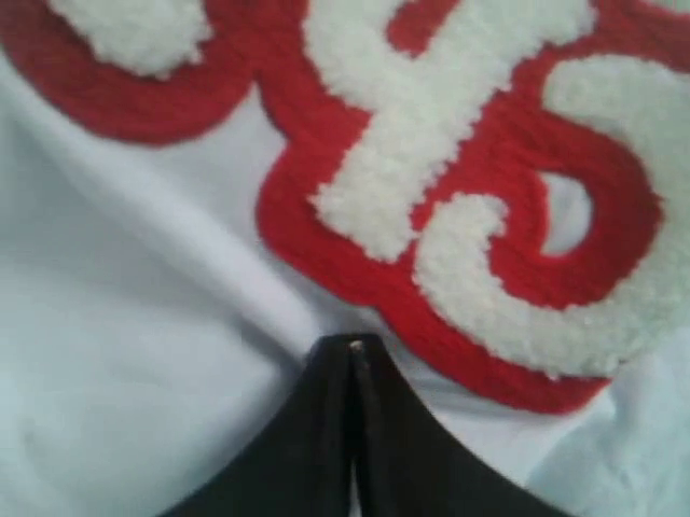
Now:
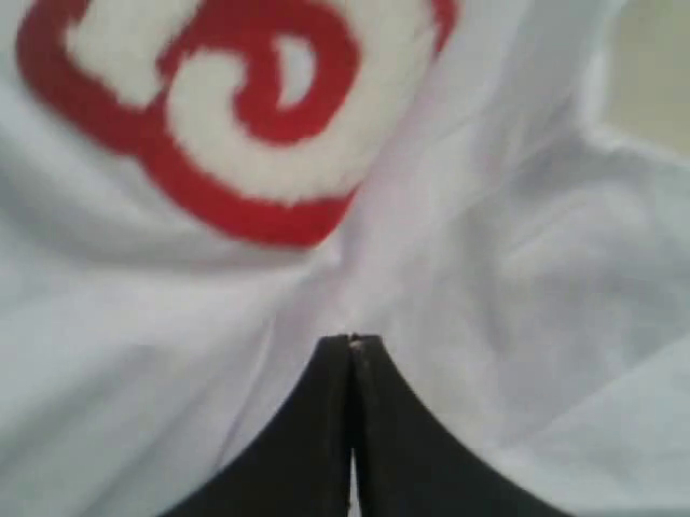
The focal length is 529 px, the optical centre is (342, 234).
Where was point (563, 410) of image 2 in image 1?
out of view
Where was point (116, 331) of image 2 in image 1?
hidden
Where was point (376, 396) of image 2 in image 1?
on the gripper
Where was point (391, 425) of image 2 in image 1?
on the gripper
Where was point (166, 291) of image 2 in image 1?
hidden
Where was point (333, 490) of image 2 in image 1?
on the gripper
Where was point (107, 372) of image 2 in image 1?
hidden
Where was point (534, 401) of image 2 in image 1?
out of view
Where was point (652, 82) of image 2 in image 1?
out of view
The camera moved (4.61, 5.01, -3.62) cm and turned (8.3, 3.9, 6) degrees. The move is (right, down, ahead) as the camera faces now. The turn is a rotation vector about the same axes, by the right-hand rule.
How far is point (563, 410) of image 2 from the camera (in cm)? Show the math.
Match in image 1: out of view, so can't triangulate
Estimated depth ≈ 19.9 cm
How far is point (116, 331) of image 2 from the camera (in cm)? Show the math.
Match in image 1: hidden, so can't triangulate
Estimated depth ≈ 16.8 cm
